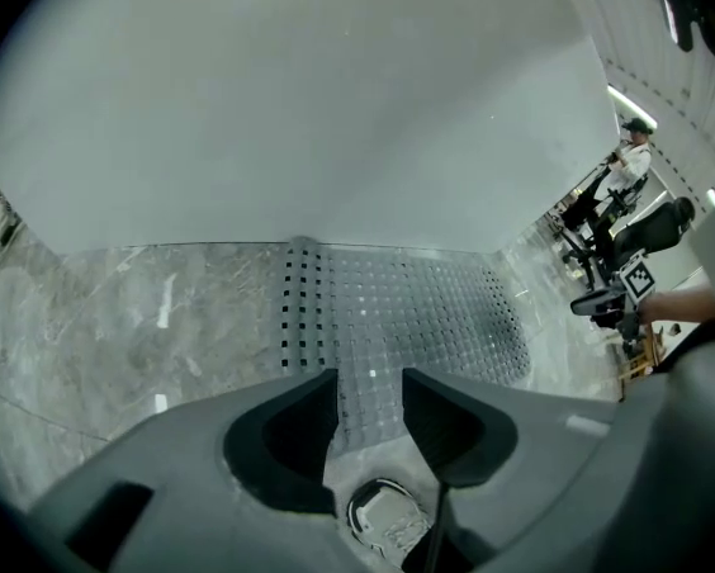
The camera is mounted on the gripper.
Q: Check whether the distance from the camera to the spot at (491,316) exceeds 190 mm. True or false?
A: true
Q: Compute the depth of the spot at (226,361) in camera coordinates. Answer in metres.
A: Looks like 0.251 m.
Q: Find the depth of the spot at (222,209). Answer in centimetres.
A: Estimated at 26.2 cm.
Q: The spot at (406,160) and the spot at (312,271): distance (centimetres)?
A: About 24.5 cm.
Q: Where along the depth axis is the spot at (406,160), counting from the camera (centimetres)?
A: Close to 24.8 cm.
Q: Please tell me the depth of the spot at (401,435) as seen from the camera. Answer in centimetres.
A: It's about 27.1 cm away.
